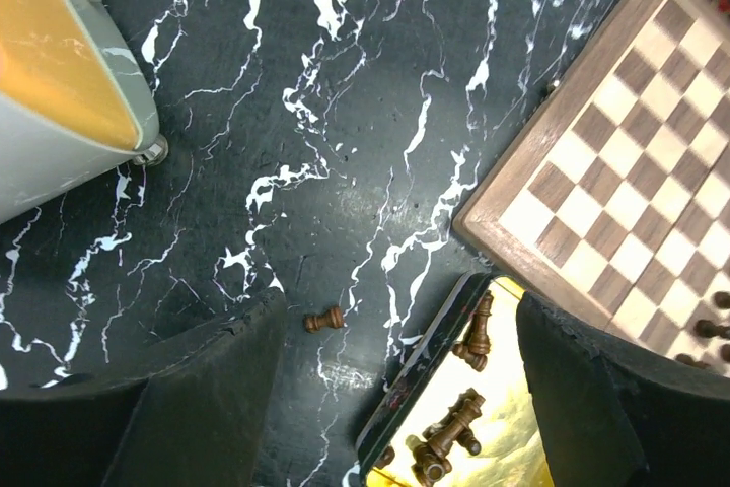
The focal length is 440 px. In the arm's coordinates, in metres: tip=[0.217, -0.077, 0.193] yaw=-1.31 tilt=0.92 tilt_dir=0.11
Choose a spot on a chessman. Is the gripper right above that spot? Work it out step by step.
Chessman: at (472, 349)
Where the gripper would land: (354, 278)
Offset right in the image ~ 0.087 m
Offset up in the image ~ -0.052 m
Image right, in the arm's axes = (cos(yaw), sin(yaw)) = (cos(-1.31), sin(-1.31)) = (0.258, -0.966)
Image up, in the arm's axes = (-sin(yaw), cos(yaw)) = (0.966, 0.258)
Move = offset right * image right + offset up * image up = 0.087 * (0.258, -0.966) + (-0.052) * (0.966, 0.258) = (-0.028, -0.097) m
Goal = tip + move = (0.217, -0.077) + (-0.028, -0.097) = (0.189, -0.174) m
Distance to move = sqrt((-0.028)**2 + (-0.097)**2) = 0.101 m
Lined up (within 0.02 m)? 0.101 >= 0.02, so no
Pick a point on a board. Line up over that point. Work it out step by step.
Board: at (669, 162)
Where the gripper would land: (354, 278)
Offset right in the image ~ 0.254 m
Offset up in the image ~ 0.094 m
Image right, in the arm's axes = (cos(yaw), sin(yaw)) = (cos(-1.31), sin(-1.31)) = (0.258, -0.966)
Image up, in the arm's axes = (-sin(yaw), cos(yaw)) = (0.966, 0.258)
Move = offset right * image right + offset up * image up = 0.254 * (0.258, -0.966) + 0.094 * (0.966, 0.258) = (0.156, -0.221) m
Goal = tip + move = (0.217, -0.077) + (0.156, -0.221) = (0.373, -0.298) m
Distance to move = sqrt(0.156**2 + (-0.221)**2) = 0.271 m
Lined up before moving (within 0.02 m)? 0.271 >= 0.02, so no
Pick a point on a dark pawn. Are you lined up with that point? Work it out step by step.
Dark pawn: at (709, 330)
Where the gripper would land: (354, 278)
Offset right in the image ~ 0.282 m
Offset up in the image ~ -0.041 m
Image right, in the arm's axes = (cos(yaw), sin(yaw)) = (cos(-1.31), sin(-1.31)) = (0.258, -0.966)
Image up, in the arm's axes = (-sin(yaw), cos(yaw)) = (0.966, 0.258)
Move = offset right * image right + offset up * image up = 0.282 * (0.258, -0.966) + (-0.041) * (0.966, 0.258) = (0.033, -0.283) m
Goal = tip + move = (0.217, -0.077) + (0.033, -0.283) = (0.250, -0.360) m
Distance to move = sqrt(0.033**2 + (-0.283)**2) = 0.285 m
Lined up (within 0.02 m)? 0.285 >= 0.02, so no
